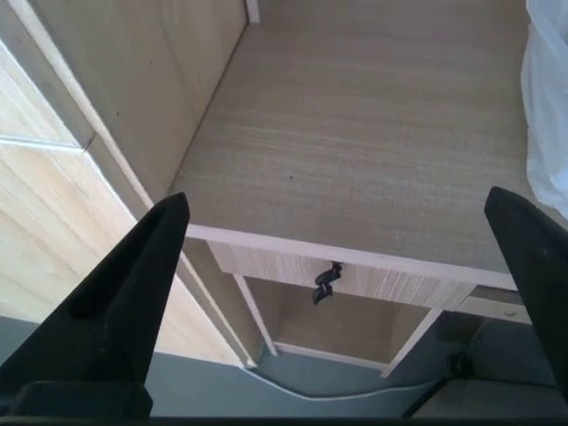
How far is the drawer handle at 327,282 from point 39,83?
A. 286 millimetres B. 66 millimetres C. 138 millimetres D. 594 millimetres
A
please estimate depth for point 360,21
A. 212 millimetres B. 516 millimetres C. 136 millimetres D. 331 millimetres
B
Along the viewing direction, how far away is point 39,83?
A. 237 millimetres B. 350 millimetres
A
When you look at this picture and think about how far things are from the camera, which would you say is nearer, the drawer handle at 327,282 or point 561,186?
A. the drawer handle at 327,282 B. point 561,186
B
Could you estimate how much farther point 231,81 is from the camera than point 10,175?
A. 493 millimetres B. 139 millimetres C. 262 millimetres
B
